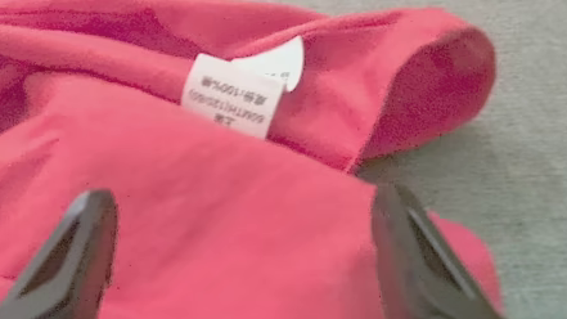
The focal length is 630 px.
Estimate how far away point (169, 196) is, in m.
0.145
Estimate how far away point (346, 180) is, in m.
0.138
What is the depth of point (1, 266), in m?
0.147
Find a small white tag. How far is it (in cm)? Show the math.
Position in the image: (230, 94)
Edge pixels: (188, 80), (274, 111)
Span in the image = sqrt((274 - 188)^2 + (111 - 80)^2) = 91 px
Actual span ≈ 2.4 cm
Distance from the camera = focal length * actual span / span in the image = 630 * 2.4 / 91 = 16.6 cm
